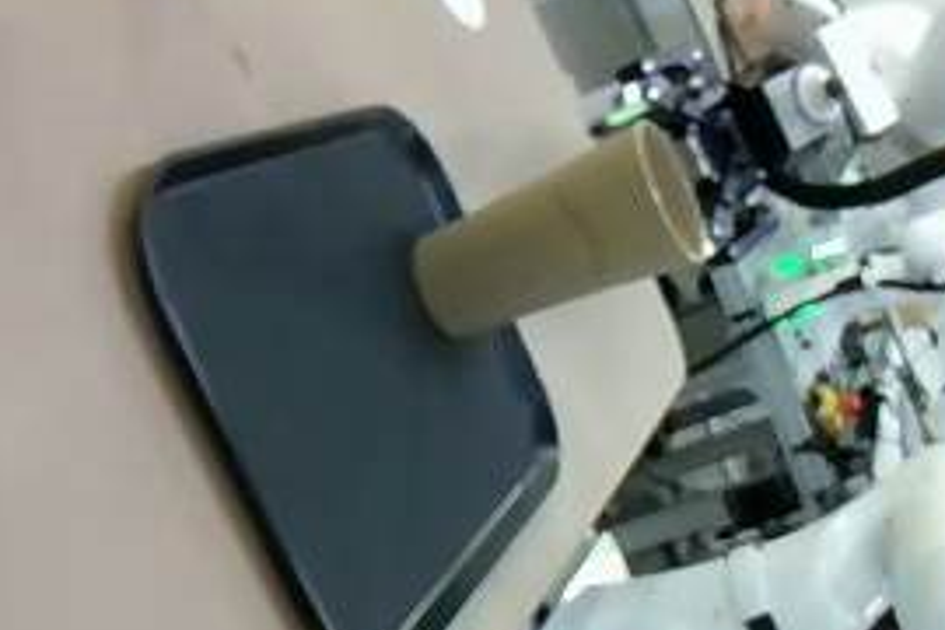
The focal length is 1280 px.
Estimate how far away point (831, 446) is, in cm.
256.8
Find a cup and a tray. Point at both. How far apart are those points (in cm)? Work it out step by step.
Cup: pixel (610, 215), depth: about 68.5 cm
Tray: pixel (393, 449), depth: about 66.9 cm
Difference across the image: about 17.2 cm
Depth difference = 68.5 - 66.9 = 1.6 cm
Straight-line distance = sqrt(difference across the image^2 + depth difference^2) = sqrt(17.2^2 + 1.6^2) = 17.3 cm
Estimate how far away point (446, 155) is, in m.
0.86
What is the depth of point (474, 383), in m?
0.78
